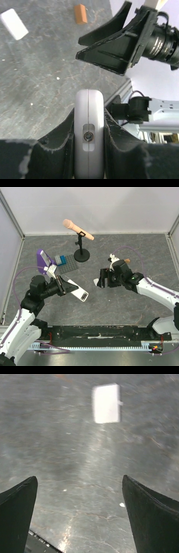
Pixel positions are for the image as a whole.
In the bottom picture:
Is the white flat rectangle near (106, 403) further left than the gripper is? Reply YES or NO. NO
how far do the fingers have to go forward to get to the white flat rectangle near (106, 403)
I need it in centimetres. About 12.3 cm
